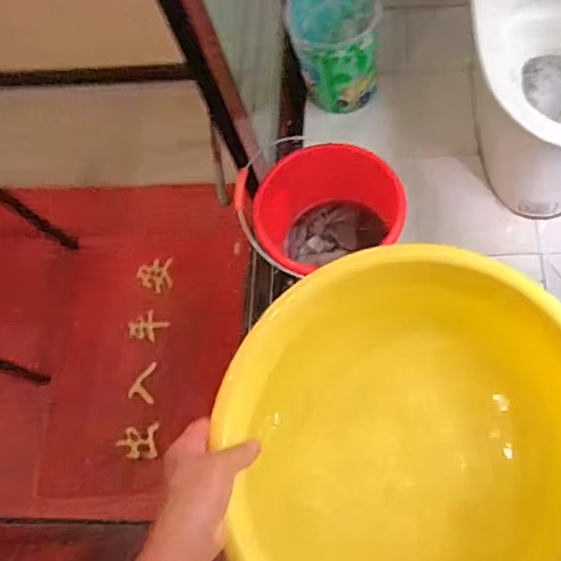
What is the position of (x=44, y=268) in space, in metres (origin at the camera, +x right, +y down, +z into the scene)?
(-0.648, -0.034, 1.765)

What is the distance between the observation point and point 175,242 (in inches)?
73.21

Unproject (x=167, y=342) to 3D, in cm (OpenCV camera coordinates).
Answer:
(-33.7, 19.4, 188.6)

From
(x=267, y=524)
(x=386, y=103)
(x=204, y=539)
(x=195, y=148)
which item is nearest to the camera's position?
(x=204, y=539)

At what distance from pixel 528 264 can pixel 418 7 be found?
0.753 m

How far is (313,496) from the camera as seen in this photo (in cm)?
55.3

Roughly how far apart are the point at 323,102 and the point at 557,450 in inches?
50.62

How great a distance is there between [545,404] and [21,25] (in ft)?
5.461

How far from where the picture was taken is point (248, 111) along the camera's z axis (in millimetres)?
1193

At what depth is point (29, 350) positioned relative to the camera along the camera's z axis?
1750mm

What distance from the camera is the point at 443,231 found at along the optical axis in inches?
55.03

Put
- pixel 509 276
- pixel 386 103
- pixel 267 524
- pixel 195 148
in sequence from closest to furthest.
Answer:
pixel 509 276 < pixel 267 524 < pixel 386 103 < pixel 195 148

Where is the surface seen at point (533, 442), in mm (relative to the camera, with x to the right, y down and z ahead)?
(243, 156, 514)

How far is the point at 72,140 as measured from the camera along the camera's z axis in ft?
5.523

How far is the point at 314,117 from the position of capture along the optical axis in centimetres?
161.4

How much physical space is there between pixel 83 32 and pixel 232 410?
155.6cm

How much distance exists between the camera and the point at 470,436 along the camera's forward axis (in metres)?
0.543

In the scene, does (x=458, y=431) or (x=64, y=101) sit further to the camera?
(x=64, y=101)

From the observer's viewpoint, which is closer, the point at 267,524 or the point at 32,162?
the point at 267,524

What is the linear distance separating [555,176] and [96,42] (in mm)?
1354

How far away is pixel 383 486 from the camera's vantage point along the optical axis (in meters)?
0.554

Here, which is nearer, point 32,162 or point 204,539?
point 204,539

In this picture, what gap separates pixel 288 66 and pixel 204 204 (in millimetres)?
510
